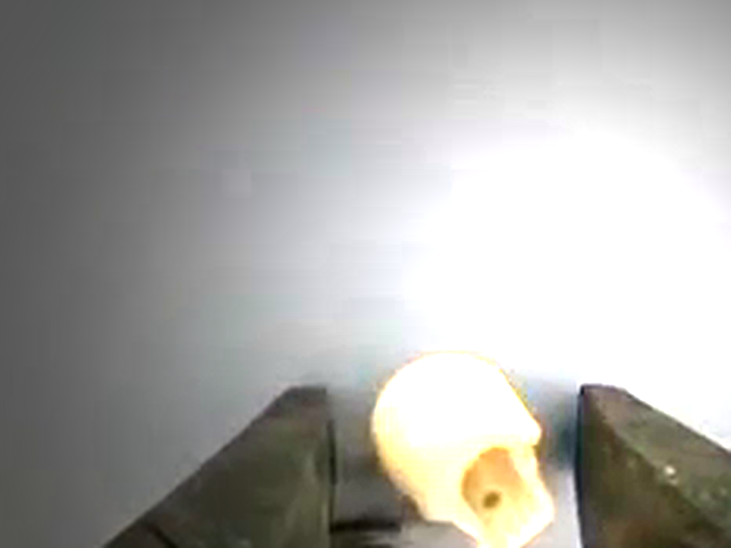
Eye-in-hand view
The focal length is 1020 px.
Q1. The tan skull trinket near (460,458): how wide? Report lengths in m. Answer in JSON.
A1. {"answer_m": 0.021}

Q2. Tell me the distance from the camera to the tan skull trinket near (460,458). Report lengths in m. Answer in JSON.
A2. {"answer_m": 0.101}

